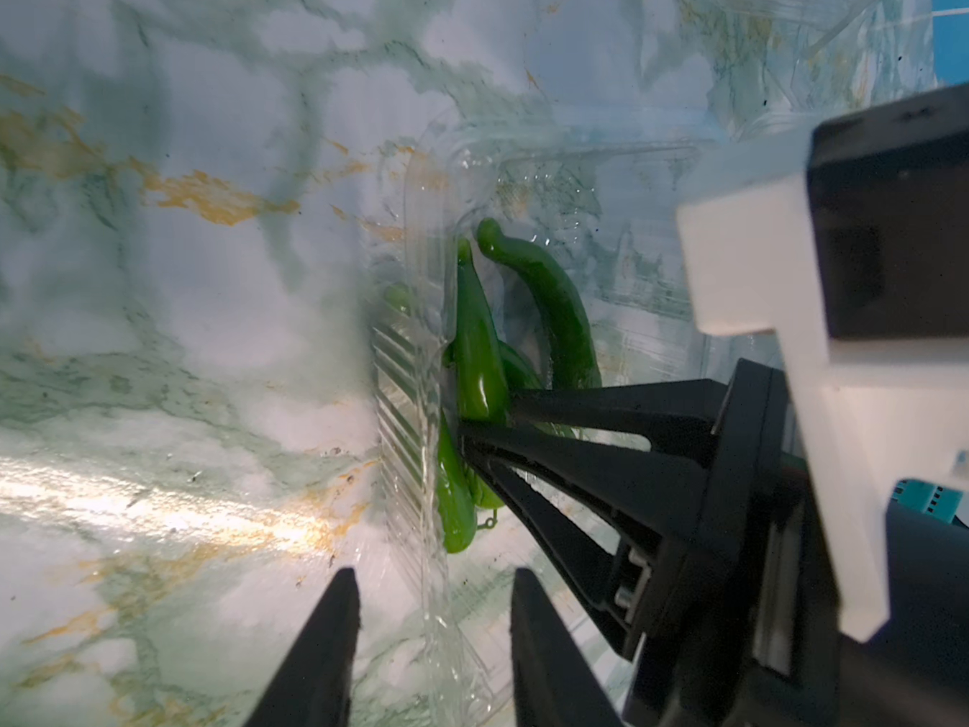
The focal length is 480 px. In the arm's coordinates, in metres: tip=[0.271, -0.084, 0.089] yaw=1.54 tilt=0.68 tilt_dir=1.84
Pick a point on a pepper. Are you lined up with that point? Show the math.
Pepper: at (452, 475)
Going straight down, the gripper lands at: (276, 434)
Offset right in the image ≈ 0.055 m
Offset up in the image ≈ -0.024 m
Image right, in the arm's axes = (cos(yaw), sin(yaw)) = (cos(1.54), sin(1.54)) = (0.031, 1.000)
Image up, in the arm's axes = (-sin(yaw), cos(yaw)) = (-1.000, 0.031)
Move = offset right × image right + offset up × image up = 0.055 × (0.031, 1.000) + (-0.024) × (-1.000, 0.031) = (0.026, 0.054) m
New position = tip + move = (0.271, -0.084) + (0.026, 0.054) = (0.297, -0.030) m
Length of the move = √(0.026² + 0.054²) = 0.060 m
Lined up (within 0.02 m)? 0.060 ≥ 0.02, so no
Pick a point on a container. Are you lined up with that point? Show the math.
Container: at (577, 178)
Going straight down, the gripper lands at: (276, 434)
Offset right in the image ≈ 0.138 m
Offset up in the image ≈ 0.071 m
Image right, in the arm's axes = (cos(yaw), sin(yaw)) = (cos(1.54), sin(1.54)) = (0.031, 1.000)
Image up, in the arm's axes = (-sin(yaw), cos(yaw)) = (-1.000, 0.031)
Move = offset right × image right + offset up × image up = 0.138 × (0.031, 1.000) + 0.071 × (-1.000, 0.031) = (-0.067, 0.140) m
New position = tip + move = (0.271, -0.084) + (-0.067, 0.140) = (0.204, 0.056) m
Length of the move = √((-0.067)² + 0.140²) = 0.155 m
Lined up (within 0.02 m)? 0.155 ≥ 0.02, so no
